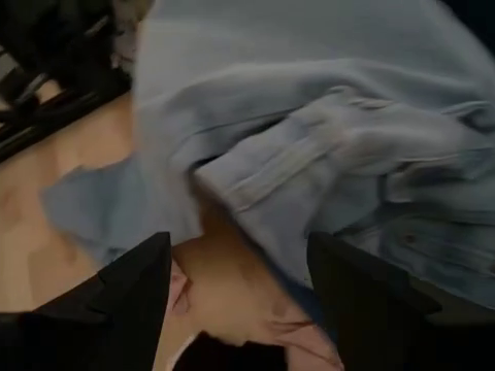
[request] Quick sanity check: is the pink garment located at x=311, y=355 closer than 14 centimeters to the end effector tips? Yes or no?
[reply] no
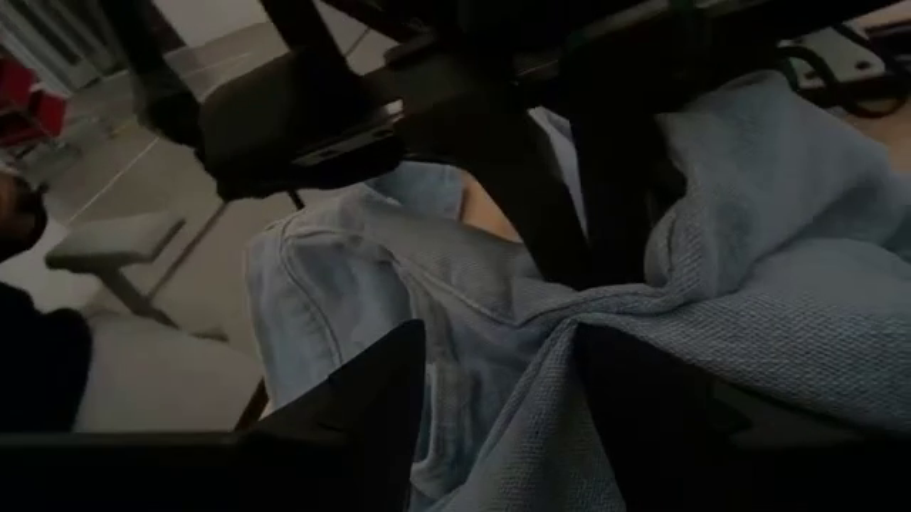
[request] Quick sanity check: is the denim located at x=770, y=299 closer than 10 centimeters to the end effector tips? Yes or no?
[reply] yes
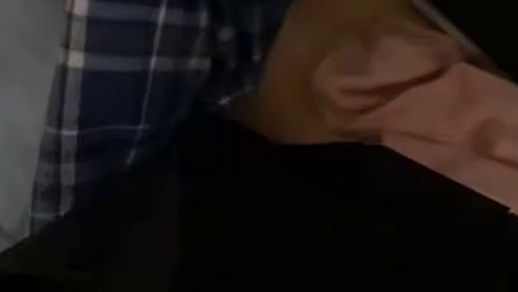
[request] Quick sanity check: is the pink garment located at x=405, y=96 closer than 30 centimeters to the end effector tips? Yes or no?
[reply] yes
